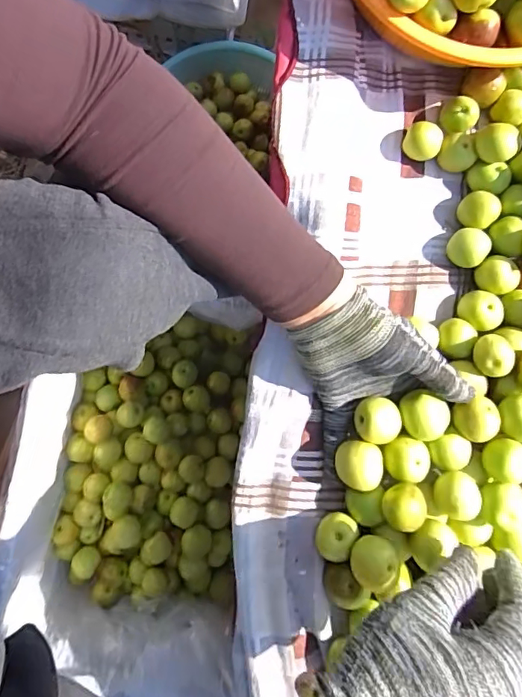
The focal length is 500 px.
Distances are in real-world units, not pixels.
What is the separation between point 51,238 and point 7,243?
0.026m

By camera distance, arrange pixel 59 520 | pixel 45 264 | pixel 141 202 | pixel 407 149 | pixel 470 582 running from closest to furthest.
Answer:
pixel 45 264 < pixel 141 202 < pixel 470 582 < pixel 407 149 < pixel 59 520

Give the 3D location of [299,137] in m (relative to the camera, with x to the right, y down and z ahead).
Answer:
(0.033, -0.184, 0.402)

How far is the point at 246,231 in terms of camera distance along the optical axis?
316 millimetres

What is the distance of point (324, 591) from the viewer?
427 mm

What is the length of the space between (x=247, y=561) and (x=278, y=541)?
0.029m

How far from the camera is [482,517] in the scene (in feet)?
1.322

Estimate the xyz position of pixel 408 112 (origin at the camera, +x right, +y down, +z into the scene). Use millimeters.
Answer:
(136, -221, 432)

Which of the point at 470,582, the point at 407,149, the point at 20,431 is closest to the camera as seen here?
the point at 470,582

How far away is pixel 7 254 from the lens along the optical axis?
272 mm

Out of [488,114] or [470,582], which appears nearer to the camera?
[470,582]

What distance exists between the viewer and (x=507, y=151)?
0.399 metres

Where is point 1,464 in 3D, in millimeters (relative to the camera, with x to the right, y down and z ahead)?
(-371, 152, 747)

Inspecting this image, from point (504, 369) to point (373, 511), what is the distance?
14.6 cm

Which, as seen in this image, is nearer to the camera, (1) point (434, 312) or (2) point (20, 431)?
(1) point (434, 312)

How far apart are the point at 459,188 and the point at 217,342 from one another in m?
0.379

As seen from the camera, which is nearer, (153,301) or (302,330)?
(153,301)

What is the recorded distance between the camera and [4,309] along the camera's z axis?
28.1 centimetres

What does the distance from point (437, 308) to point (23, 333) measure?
1.064 ft

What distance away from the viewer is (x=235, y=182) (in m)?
0.309

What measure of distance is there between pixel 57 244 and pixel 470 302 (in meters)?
0.324

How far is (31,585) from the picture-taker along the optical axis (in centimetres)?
60.2

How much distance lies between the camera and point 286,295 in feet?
1.152
